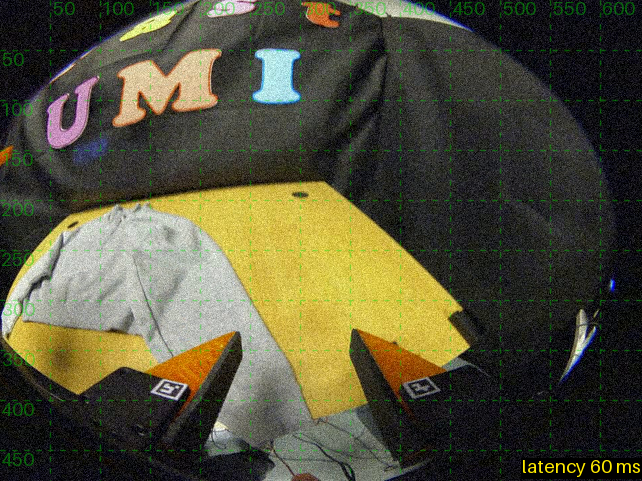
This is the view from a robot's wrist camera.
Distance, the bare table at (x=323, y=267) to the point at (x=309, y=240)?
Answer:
0.099 meters
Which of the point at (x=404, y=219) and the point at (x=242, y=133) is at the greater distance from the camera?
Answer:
the point at (x=404, y=219)
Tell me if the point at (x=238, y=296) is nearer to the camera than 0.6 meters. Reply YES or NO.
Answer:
YES
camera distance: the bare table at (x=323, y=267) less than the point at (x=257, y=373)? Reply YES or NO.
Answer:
NO
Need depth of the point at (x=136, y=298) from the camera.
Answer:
0.207 meters
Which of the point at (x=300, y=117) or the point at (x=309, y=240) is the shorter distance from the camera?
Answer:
the point at (x=309, y=240)
